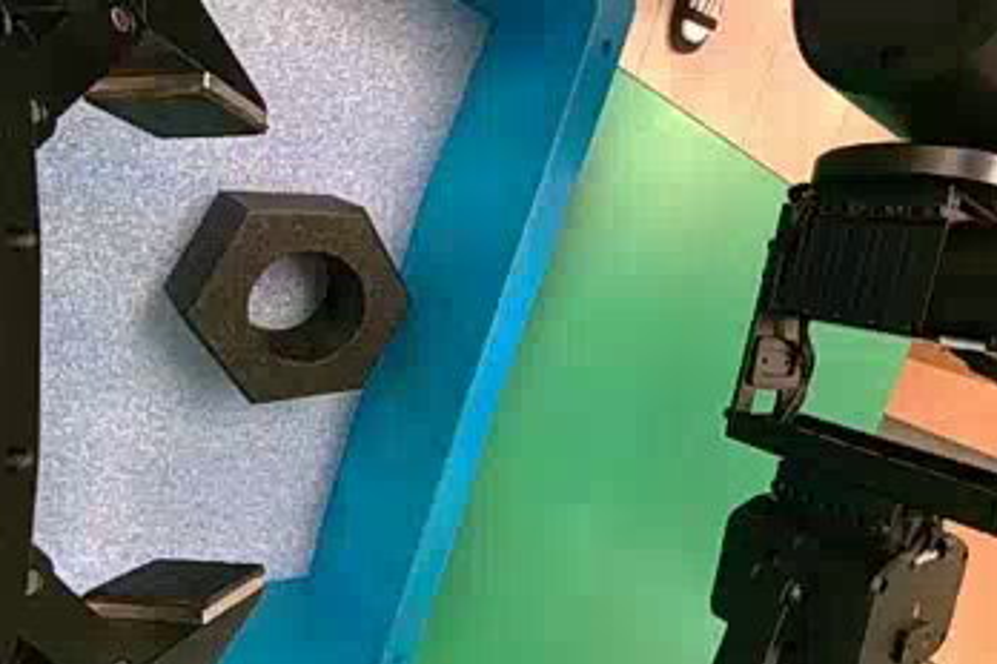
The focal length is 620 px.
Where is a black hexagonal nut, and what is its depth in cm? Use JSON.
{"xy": [305, 362], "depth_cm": 29.2}
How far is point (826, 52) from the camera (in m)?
0.219
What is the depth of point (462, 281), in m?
0.299
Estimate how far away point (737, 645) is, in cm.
20.3
